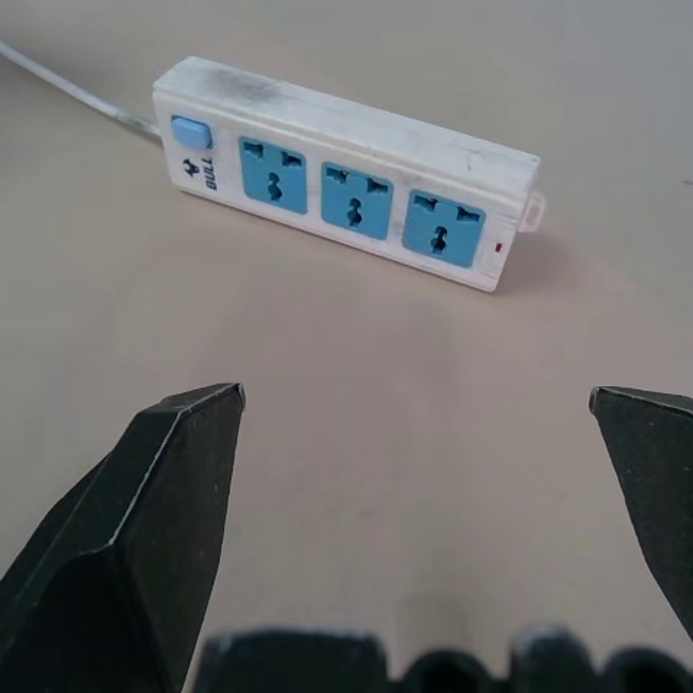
Is the power strip's width under 3 centimeters? -> no
